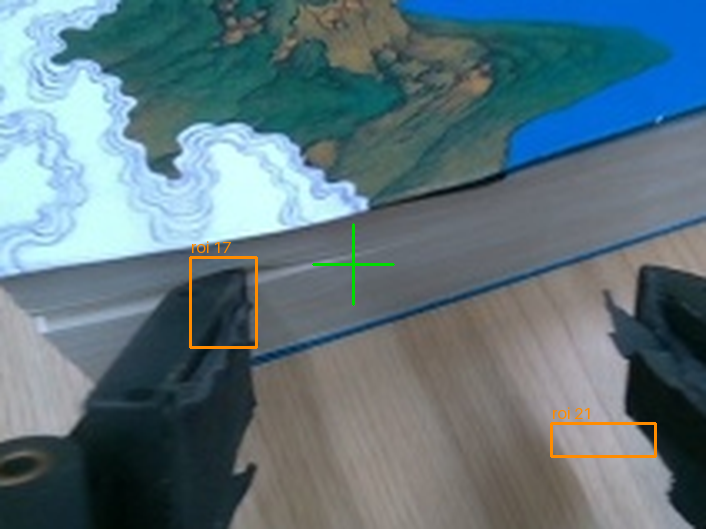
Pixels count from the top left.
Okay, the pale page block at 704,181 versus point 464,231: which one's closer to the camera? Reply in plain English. Out of the pale page block at 704,181 and point 464,231, closest to the camera is point 464,231.
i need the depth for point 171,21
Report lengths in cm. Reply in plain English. Point 171,21 sits 10.3 cm from the camera.
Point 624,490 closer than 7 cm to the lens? no
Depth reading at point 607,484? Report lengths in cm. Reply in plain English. The distance between the camera and point 607,484 comes out to 11.5 cm.
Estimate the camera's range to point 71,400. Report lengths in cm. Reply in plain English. The z-distance from the camera to point 71,400 is 11.9 cm.
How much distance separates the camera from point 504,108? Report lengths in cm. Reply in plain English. Point 504,108 sits 10.9 cm from the camera.
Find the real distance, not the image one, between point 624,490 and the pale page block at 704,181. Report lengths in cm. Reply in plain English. Point 624,490 and the pale page block at 704,181 sit about 5.6 cm from each other.
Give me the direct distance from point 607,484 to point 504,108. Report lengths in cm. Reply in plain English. Point 607,484 and point 504,108 are 6.2 cm apart.
